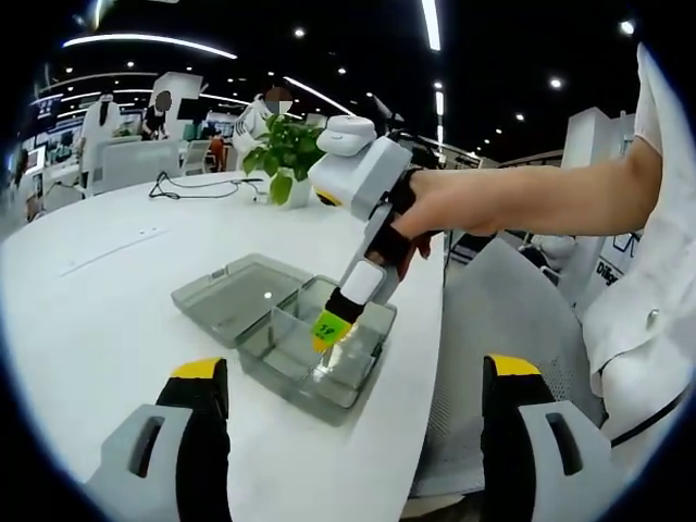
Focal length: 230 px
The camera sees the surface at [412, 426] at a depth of 17.9 centimetres.
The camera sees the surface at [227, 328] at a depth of 20.2 centimetres.
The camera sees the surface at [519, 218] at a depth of 14.8 centimetres.
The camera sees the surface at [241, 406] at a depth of 15.8 centimetres.
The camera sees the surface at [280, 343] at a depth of 24.1 centimetres.
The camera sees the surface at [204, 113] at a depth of 261.9 centimetres.
